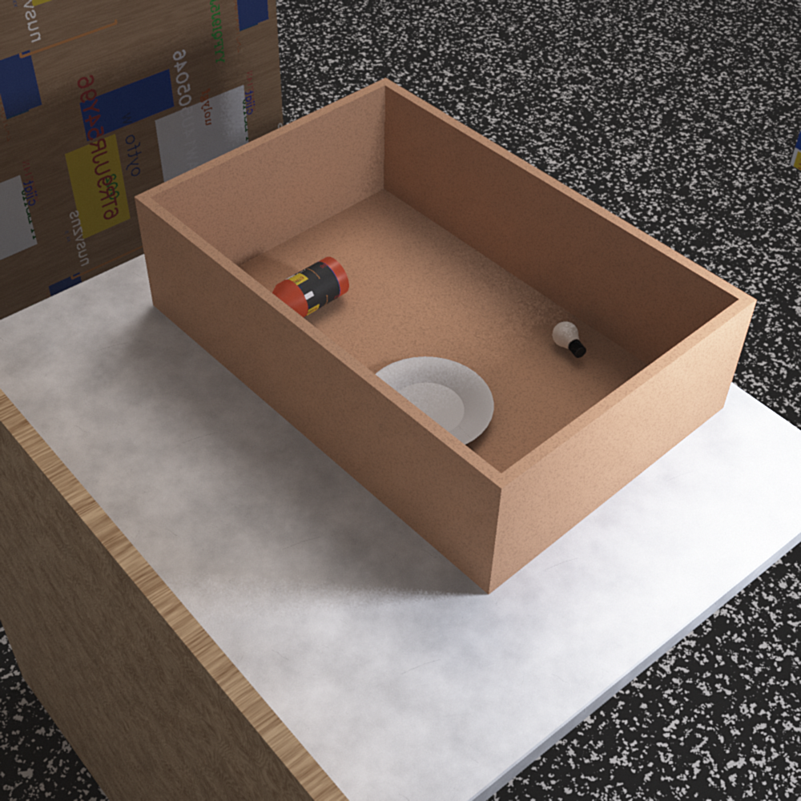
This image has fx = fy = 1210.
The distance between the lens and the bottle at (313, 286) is 1.50 m.
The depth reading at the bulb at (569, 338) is 1.47 m.
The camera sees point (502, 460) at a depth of 1.37 m.
